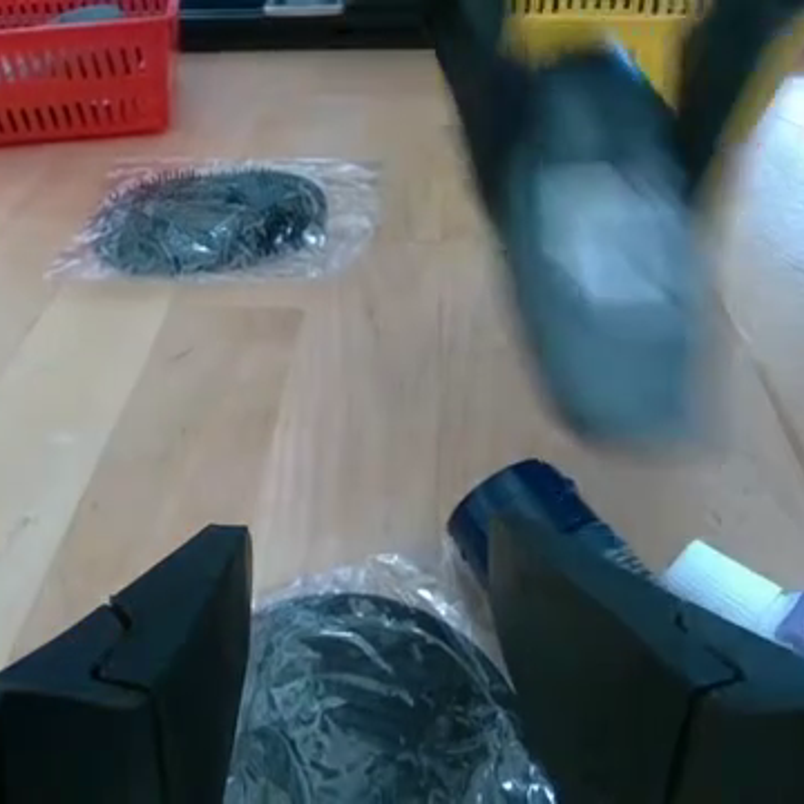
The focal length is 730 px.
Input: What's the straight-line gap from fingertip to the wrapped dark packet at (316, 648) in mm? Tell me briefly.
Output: Close to 54 mm.
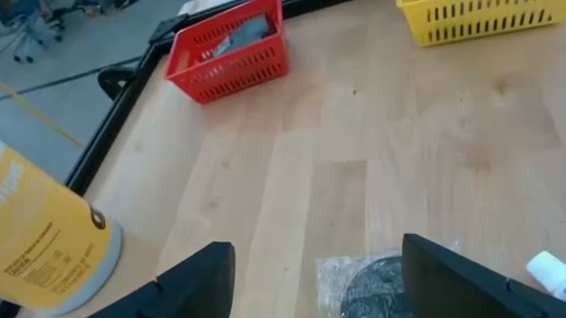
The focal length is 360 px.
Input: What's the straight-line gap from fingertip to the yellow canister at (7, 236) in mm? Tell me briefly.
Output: Close to 263 mm.
